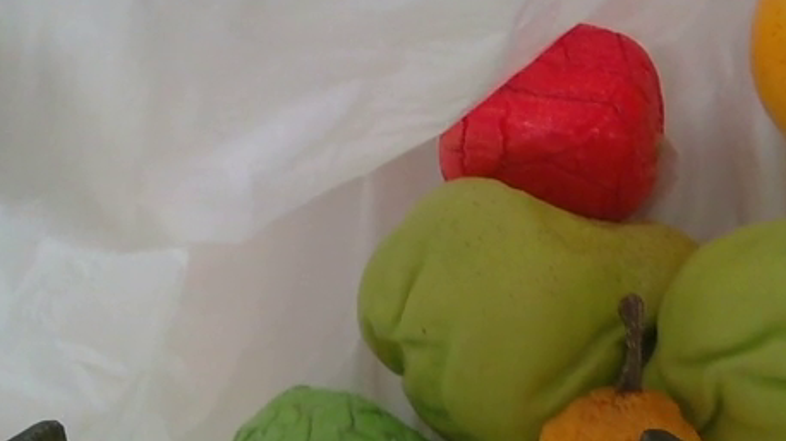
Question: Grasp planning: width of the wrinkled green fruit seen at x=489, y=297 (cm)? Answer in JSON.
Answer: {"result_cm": 6.1}

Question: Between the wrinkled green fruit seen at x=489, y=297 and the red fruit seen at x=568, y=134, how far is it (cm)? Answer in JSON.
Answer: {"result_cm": 5.0}

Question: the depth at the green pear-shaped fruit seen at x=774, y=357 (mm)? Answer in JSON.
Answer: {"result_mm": 119}

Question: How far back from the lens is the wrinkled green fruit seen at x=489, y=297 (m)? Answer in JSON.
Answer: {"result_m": 0.151}

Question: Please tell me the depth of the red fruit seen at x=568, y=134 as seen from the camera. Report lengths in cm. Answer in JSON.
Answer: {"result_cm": 17.0}

